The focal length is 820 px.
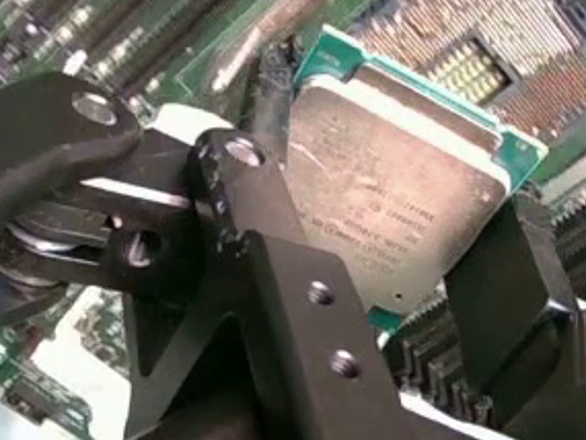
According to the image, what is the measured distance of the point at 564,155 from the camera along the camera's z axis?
0.177 meters

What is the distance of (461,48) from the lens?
16.3 cm

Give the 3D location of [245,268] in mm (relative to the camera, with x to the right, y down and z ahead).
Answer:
(-5, 5, 91)

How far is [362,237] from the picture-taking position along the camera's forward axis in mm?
147

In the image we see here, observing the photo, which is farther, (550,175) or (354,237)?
(550,175)

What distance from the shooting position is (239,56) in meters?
0.166

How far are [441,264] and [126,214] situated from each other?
0.064 metres

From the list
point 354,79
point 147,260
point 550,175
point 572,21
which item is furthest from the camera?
point 550,175

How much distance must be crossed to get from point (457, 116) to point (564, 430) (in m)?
0.058

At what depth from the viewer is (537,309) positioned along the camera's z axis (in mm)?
125

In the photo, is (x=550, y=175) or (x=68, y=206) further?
(x=550, y=175)

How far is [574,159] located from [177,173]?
100mm

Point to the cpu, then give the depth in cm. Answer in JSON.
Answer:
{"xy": [393, 177], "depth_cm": 14.0}

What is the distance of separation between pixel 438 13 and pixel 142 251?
0.080 metres

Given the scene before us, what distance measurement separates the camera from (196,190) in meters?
0.113

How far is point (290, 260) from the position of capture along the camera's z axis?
0.092 m

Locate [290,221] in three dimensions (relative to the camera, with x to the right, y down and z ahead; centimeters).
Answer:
(0.0, 0.0, 10.5)

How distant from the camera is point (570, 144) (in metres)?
0.176
